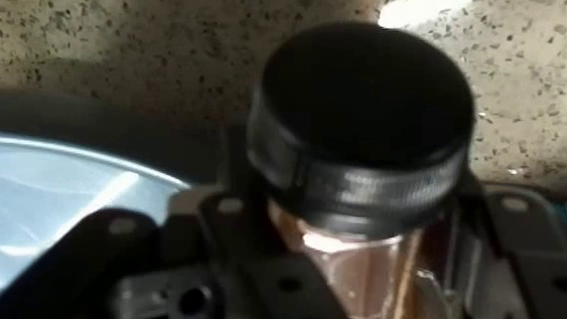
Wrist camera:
Prompt: Is the camera more than 60 cm away from the spot at (162, 1)?
Response: No

Prompt: distance from camera to the black cap at (362, 130), in centimeters? Number only.
Response: 12.8

Prompt: For this photo, is the spot at (462, 203) or the spot at (503, 148) closer to the camera?
Response: spot at (462, 203)

Prompt: camera to the spot at (1, 248) distance pls
[centimeters] Number only.
Response: 37.0

Prompt: The spot at (378, 9) is how far from the camera, in centimeters? Number only.
Response: 29.8

Prompt: please estimate depth for the spot at (400, 229)
[centimeters] Number only.
Response: 13.3

Prompt: What depth would a depth sensor at the camera report for the spot at (62, 37), in centimeters? Number only.
Response: 31.7

